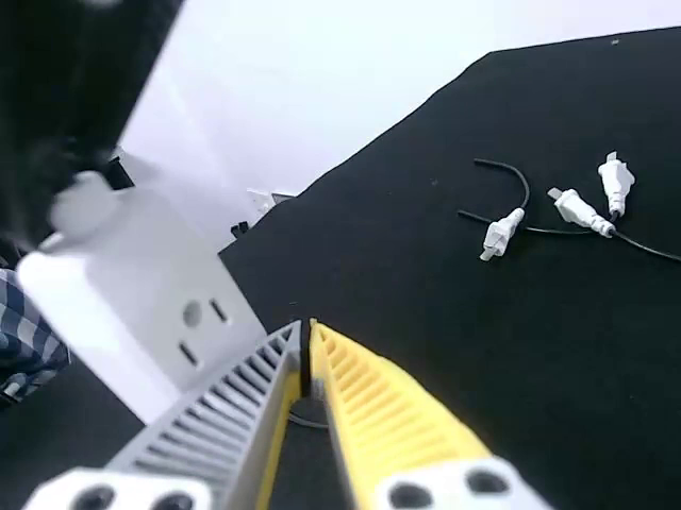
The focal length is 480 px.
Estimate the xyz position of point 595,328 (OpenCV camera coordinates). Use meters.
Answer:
(0.141, 0.042, 0.258)

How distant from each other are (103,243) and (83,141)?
0.75 inches

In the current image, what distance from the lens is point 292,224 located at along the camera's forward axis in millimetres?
494

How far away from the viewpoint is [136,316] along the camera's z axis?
0.311 ft

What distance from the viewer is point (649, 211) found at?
1.031 ft

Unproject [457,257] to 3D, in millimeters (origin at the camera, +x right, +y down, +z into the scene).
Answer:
(92, 5, 348)

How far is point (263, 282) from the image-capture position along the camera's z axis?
0.42 meters

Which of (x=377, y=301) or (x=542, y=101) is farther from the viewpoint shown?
(x=542, y=101)

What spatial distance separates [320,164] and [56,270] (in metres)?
1.16

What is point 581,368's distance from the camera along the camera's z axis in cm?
24.2

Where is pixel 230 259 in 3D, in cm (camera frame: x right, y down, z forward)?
(-9.8, 1.0, 48.1)

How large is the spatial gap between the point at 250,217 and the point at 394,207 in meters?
1.26

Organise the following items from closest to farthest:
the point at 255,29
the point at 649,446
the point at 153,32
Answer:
the point at 153,32
the point at 649,446
the point at 255,29

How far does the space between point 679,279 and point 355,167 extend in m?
0.35

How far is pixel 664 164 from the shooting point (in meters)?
0.35

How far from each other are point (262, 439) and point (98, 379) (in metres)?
0.36

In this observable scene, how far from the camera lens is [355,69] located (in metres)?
0.96

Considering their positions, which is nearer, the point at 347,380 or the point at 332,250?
the point at 347,380

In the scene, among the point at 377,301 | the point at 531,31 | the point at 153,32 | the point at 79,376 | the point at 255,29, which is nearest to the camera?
the point at 153,32

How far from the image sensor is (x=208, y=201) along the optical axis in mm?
1713

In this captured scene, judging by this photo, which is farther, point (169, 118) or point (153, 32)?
point (169, 118)

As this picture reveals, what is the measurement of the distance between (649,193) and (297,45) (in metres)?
0.84

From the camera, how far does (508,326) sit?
11.03 inches
